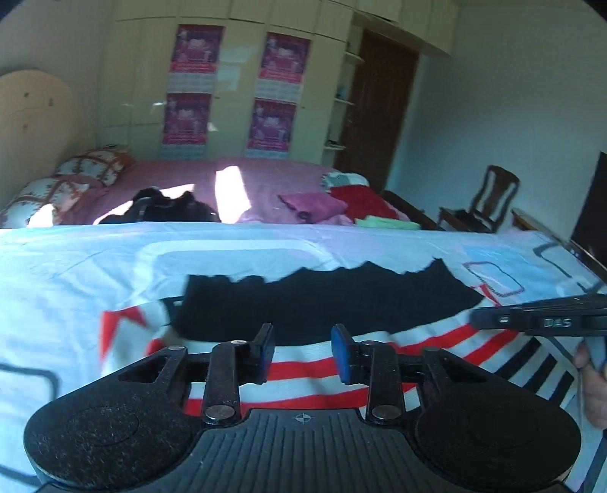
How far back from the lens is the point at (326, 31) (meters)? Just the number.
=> 1.848
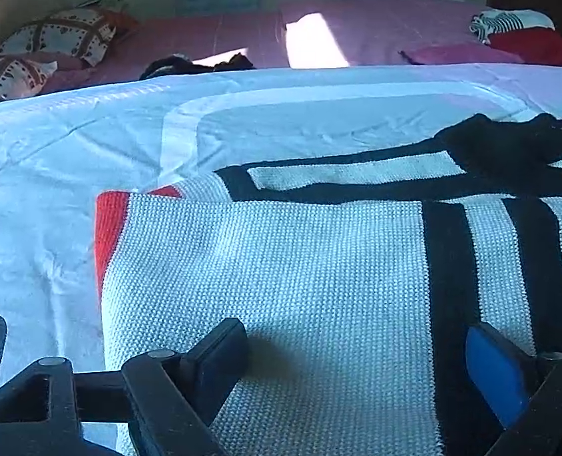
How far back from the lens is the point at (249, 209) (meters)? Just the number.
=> 0.203
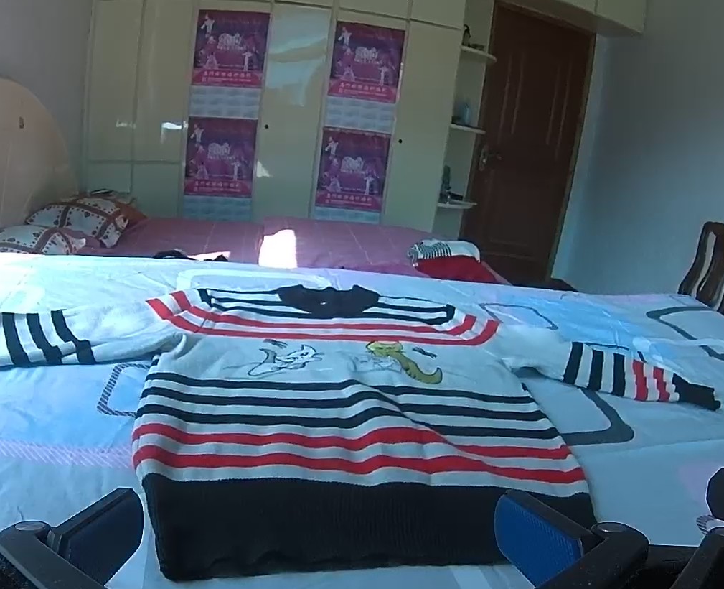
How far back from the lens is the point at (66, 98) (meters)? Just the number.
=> 2.290
